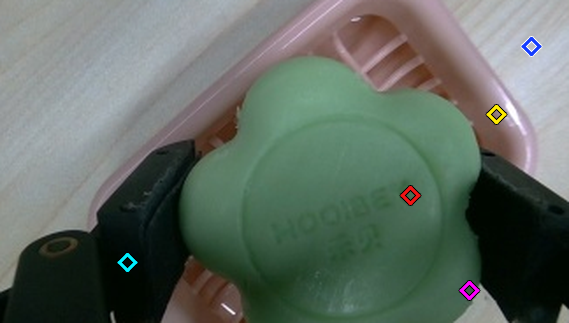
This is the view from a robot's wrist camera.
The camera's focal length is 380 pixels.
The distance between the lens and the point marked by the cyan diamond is 7 centimetres.
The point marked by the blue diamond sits 14 centimetres from the camera.
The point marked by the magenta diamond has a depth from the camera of 8 centimetres.
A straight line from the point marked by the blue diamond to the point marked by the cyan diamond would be 15 centimetres long.
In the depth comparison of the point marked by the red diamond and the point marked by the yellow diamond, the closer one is the point marked by the red diamond.
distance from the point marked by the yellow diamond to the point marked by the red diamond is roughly 6 centimetres
